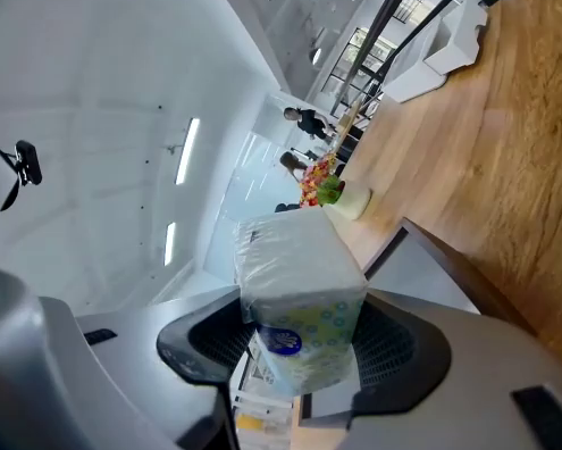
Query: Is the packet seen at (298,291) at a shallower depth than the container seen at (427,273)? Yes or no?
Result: yes
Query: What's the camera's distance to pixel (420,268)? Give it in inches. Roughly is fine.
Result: 4 in
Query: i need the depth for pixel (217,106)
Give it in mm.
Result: 3149 mm
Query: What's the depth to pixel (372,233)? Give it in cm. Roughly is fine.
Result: 33 cm
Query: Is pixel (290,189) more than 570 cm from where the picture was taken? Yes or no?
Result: no
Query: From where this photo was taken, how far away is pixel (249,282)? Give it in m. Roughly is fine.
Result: 0.08 m
